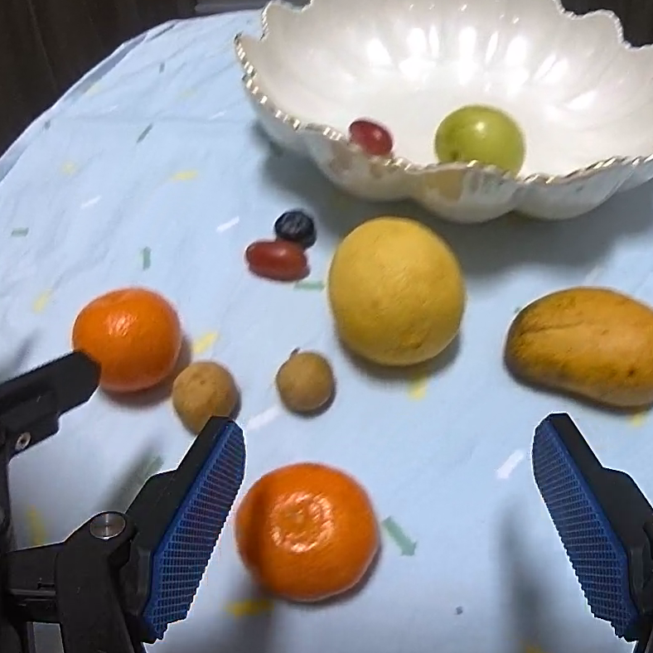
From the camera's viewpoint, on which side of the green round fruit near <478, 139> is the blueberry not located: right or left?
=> right
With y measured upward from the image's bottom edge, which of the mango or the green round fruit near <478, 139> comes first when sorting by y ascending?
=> the mango
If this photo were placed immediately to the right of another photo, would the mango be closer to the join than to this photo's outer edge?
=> no
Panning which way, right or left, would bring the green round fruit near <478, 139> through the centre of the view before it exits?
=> right
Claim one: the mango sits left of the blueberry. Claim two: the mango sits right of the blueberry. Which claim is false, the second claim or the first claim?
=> the first claim
